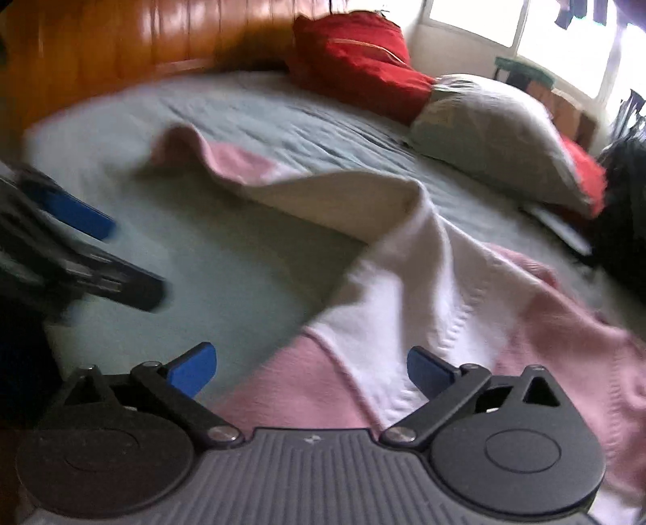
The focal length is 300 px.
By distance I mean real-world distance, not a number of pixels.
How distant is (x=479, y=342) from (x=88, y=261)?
250mm

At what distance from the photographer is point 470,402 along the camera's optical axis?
67 mm

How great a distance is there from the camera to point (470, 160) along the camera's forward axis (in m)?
0.512

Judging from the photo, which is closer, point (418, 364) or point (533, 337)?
point (418, 364)

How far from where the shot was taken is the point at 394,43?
83.4cm

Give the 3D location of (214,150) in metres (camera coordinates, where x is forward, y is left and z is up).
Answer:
(0.335, 0.120, 0.156)

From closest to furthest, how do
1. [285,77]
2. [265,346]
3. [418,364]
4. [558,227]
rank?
[418,364] → [265,346] → [558,227] → [285,77]

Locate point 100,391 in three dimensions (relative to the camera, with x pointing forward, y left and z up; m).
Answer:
(0.062, 0.057, -0.031)

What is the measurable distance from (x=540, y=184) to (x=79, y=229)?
2.320ft

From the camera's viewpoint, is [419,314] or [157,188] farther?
[157,188]

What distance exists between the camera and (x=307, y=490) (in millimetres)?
40

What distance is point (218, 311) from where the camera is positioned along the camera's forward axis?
0.198 meters

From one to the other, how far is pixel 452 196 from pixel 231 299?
0.379m

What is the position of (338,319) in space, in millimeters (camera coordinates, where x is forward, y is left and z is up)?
(177, -15, -25)

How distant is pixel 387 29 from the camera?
2.706 feet

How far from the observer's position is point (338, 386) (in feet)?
0.484

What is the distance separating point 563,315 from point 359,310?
0.728 ft

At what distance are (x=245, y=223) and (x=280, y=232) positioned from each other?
3.4 centimetres

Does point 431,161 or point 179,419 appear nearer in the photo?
point 179,419

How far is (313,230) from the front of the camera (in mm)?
276

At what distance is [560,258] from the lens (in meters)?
0.374

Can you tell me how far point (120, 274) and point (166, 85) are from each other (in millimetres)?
870

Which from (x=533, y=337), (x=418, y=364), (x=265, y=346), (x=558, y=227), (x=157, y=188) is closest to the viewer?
(x=418, y=364)
